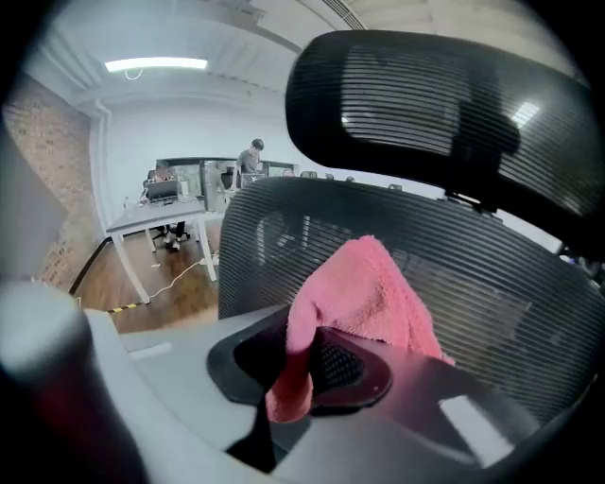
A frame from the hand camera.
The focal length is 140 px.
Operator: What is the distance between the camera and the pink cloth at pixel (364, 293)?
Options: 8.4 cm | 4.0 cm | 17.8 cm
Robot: 8.4 cm
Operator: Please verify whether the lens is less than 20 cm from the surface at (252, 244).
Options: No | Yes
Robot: Yes
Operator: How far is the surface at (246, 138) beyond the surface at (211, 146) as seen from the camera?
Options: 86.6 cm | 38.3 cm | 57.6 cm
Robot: 38.3 cm
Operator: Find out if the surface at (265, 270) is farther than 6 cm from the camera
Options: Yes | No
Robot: Yes
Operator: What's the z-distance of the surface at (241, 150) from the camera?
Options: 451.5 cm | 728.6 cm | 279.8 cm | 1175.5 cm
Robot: 279.8 cm
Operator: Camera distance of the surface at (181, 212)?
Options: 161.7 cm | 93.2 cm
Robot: 93.2 cm
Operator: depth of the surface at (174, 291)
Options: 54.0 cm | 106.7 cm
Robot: 106.7 cm
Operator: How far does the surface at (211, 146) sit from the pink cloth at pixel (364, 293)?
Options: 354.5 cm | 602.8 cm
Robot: 354.5 cm
